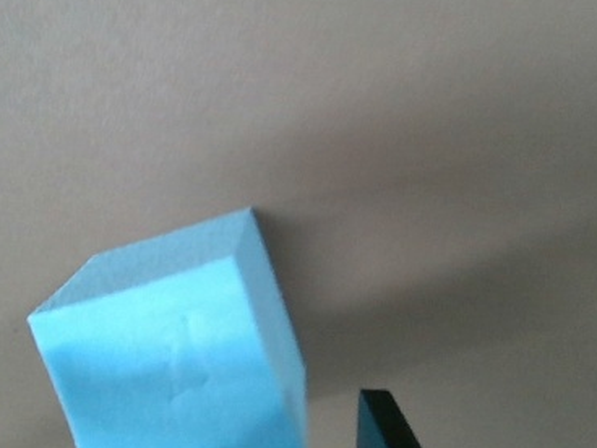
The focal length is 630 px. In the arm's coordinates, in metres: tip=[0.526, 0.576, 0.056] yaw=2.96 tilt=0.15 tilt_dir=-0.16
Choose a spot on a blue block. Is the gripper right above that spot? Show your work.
Blue block: pixel (169, 344)
Going straight down, the gripper lands at: (180, 401)
Gap right in the image ≈ 0.000 m
Gap up in the image ≈ 0.020 m
Image right, in the arm's axes = (cos(yaw), sin(yaw)) = (cos(2.96), sin(2.96)) = (-0.984, 0.181)
Image up, in the arm's axes = (-sin(yaw), cos(yaw)) = (-0.181, -0.984)
Move = gap right · image right + gap up · image up = 0.000 · (-0.984, 0.181) + 0.020 · (-0.181, -0.984) = (-0.004, -0.020) m
Goal = tip + move = (0.526, 0.576) + (-0.004, -0.020) = (0.522, 0.556) m
Length of the move = √((-0.004)² + (-0.020)²) = 0.02040 m
Lined up (within 0.02 m)? 0.02040 ≥ 0.02, so no
